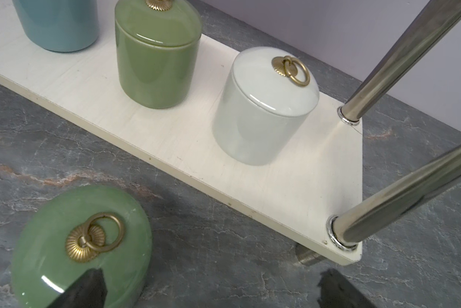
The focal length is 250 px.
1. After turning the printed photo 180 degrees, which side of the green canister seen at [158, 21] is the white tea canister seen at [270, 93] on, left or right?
left
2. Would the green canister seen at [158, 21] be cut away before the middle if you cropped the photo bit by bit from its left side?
yes
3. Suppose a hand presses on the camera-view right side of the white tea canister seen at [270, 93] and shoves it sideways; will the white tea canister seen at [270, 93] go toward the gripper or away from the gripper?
toward the gripper
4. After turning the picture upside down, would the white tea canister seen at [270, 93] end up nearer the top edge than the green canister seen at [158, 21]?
yes
